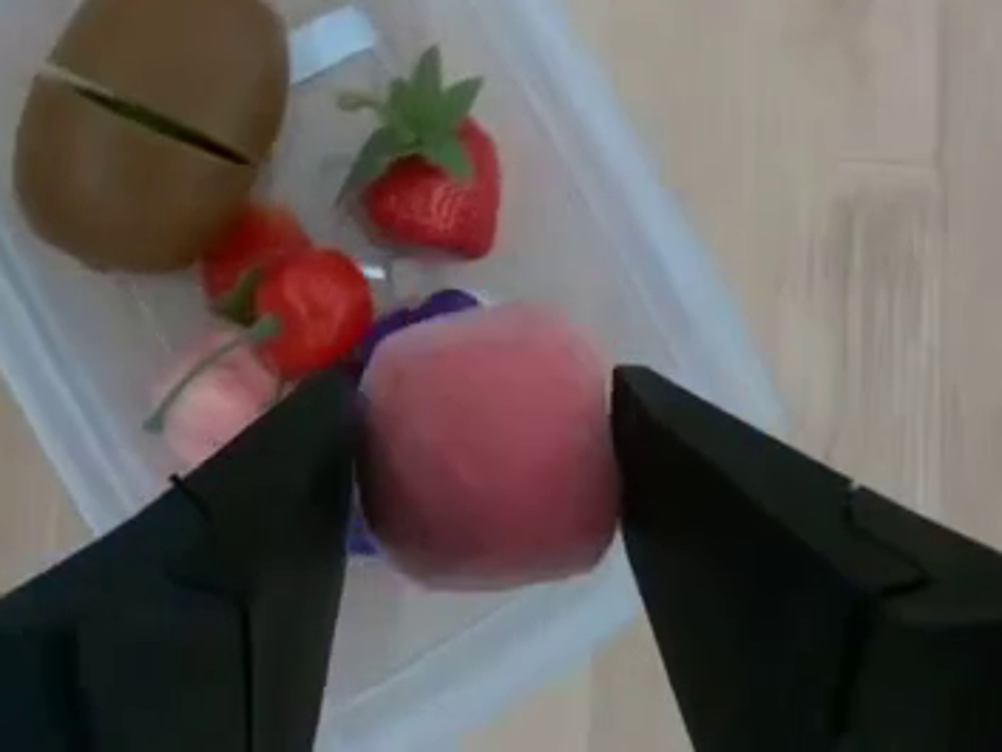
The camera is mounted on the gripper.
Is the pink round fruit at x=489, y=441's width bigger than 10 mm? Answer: Yes
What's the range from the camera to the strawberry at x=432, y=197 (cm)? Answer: 19.7 cm
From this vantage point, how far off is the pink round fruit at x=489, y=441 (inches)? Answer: 3.6 in
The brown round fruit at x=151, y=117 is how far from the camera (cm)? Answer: 17.2 cm
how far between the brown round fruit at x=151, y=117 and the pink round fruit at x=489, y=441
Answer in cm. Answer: 10.7 cm
